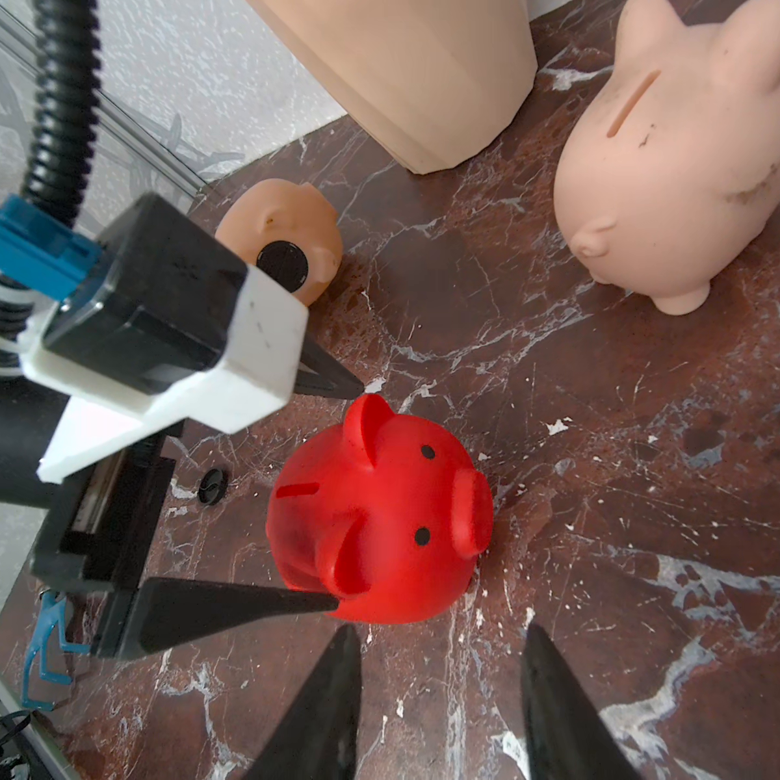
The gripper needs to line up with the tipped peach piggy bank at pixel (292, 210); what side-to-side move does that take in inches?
left: 5.1 inches
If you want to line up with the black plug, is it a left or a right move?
left
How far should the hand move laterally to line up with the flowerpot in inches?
left: 0.8 inches
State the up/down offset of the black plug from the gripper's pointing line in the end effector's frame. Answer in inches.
up: 0.5 inches
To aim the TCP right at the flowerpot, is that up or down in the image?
up
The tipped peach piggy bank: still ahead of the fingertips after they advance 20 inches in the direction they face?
no
